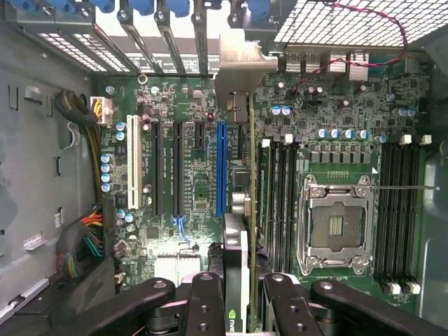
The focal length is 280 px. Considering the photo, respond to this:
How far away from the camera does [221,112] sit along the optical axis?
0.26 m

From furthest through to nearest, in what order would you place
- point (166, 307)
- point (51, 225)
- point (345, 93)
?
point (345, 93), point (51, 225), point (166, 307)

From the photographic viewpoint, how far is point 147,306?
89 millimetres

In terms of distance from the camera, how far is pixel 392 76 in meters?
0.26

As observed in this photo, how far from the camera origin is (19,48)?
0.16 m

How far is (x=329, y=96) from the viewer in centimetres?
26.7

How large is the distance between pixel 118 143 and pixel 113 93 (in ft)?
0.15

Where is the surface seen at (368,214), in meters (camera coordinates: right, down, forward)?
(0.146, 0.044, 0.276)

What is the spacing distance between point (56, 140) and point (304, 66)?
217 mm

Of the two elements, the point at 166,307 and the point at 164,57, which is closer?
the point at 166,307

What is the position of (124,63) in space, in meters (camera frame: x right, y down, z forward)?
(-0.081, -0.087, 0.223)

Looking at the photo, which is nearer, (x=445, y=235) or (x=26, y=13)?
(x=26, y=13)

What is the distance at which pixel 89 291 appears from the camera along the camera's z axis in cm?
20.0

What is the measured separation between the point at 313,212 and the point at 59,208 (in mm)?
224

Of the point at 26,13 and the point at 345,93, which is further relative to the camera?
the point at 345,93

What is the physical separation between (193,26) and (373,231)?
256 millimetres

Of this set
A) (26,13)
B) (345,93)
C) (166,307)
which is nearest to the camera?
(166,307)

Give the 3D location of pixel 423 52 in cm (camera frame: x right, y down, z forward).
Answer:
(17.4, -10.3, 23.7)

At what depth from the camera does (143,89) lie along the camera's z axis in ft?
0.85

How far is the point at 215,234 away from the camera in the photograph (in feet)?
0.90

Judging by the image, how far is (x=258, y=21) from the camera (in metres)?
0.15

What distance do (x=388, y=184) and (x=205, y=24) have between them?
0.23 meters

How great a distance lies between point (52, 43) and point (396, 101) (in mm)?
298
